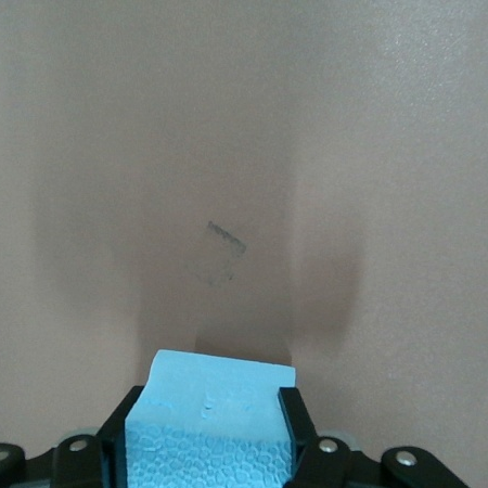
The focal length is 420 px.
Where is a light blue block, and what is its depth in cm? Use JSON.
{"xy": [207, 433], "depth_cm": 13.0}
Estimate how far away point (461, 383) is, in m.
0.177
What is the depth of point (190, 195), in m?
0.185
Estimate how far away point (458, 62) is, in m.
0.164
